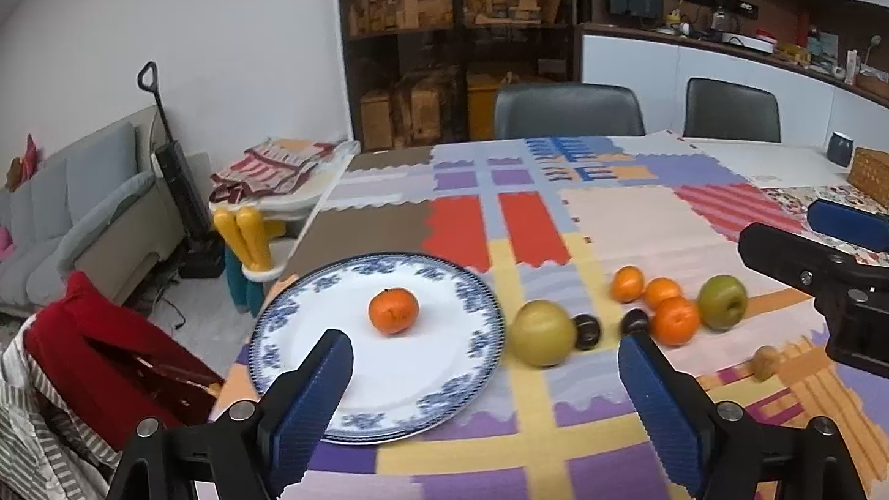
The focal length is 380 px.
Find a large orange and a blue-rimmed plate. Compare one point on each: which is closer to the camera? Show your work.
Large orange: pixel (627, 282), depth: about 31.8 cm
Blue-rimmed plate: pixel (413, 379), depth: about 25.8 cm
Depths: 25.8 < 31.8
Closer to the camera: blue-rimmed plate
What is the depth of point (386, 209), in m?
0.51
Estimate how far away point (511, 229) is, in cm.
44.8
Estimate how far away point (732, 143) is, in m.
0.80
